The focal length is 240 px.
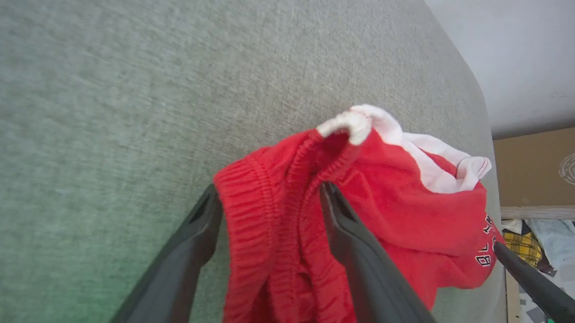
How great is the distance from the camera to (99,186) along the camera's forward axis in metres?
0.079

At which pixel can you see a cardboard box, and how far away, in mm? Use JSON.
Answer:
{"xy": [549, 170], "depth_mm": 775}

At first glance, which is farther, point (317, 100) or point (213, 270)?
point (317, 100)

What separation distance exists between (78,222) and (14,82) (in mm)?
46

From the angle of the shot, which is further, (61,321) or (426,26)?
(426,26)

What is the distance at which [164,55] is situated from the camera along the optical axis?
0.090 metres

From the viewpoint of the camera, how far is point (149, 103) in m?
0.087

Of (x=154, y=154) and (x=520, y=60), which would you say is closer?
(x=154, y=154)

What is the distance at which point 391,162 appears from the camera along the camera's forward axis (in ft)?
0.446

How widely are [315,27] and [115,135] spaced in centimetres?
11.9

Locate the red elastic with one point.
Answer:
(252,215)

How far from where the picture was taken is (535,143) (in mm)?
822

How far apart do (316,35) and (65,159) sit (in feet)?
0.432

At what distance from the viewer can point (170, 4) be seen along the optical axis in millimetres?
93

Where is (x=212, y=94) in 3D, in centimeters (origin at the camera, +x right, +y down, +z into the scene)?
(-3.2, -2.8, 10.1)

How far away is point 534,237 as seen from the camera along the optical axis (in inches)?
42.90

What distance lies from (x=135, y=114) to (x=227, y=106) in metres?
0.035

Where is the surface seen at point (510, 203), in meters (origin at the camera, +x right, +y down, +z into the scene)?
(0.755, 0.143, 0.832)

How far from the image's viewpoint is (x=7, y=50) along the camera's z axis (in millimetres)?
65
